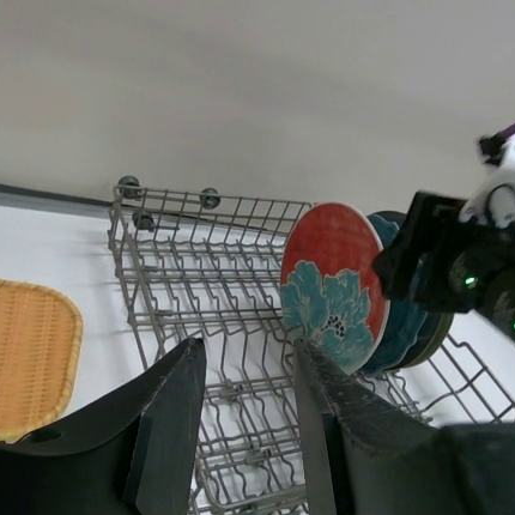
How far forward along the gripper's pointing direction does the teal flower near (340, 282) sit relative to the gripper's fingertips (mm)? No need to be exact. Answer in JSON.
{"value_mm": 276}

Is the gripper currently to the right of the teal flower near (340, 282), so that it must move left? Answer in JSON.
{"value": false}

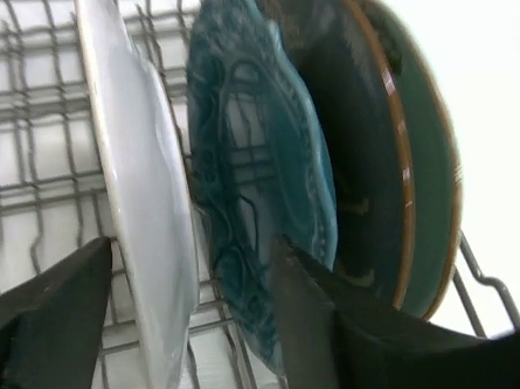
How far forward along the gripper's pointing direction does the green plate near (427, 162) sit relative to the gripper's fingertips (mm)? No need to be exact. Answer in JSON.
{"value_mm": 37}

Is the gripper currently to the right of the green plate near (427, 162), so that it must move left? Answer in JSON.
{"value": false}

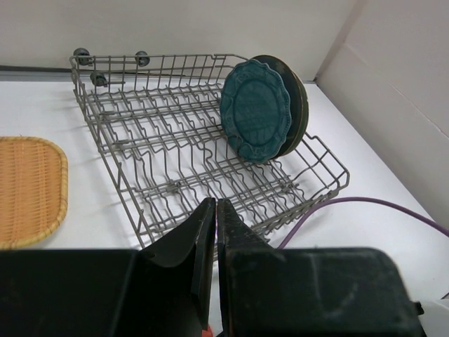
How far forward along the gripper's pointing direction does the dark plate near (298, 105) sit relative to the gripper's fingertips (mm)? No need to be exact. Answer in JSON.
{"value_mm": 319}

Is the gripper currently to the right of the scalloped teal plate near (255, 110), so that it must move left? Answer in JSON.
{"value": false}

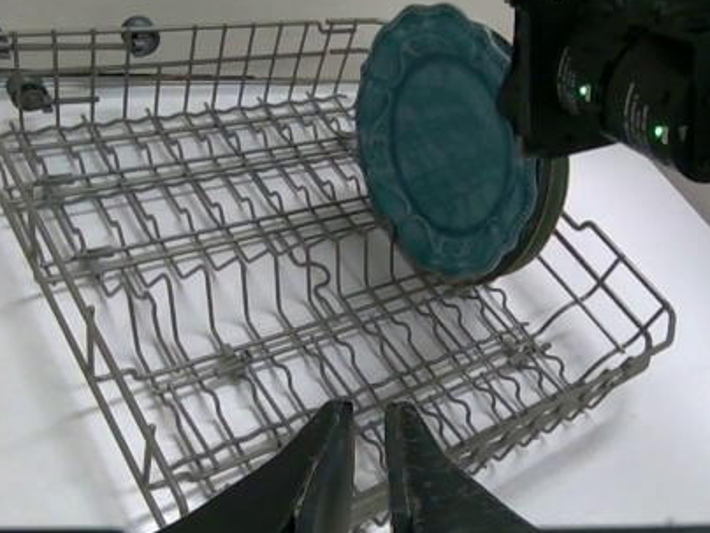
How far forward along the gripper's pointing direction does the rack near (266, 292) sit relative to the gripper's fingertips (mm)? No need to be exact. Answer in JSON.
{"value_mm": 296}

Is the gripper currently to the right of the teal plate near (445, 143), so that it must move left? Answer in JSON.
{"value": false}

